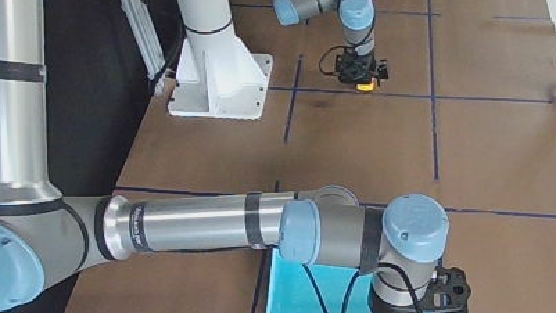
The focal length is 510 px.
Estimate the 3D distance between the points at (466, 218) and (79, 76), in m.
0.992
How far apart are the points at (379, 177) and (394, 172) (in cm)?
4.3
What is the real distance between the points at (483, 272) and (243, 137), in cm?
70.8
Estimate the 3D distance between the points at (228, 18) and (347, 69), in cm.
32.3
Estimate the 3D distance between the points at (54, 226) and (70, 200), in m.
0.106
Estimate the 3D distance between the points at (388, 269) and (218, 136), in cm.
91.1
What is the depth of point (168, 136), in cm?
137.5
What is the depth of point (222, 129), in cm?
138.9
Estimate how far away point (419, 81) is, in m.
1.505
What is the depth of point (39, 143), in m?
0.599
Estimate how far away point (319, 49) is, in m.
1.586
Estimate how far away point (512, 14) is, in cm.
170.1
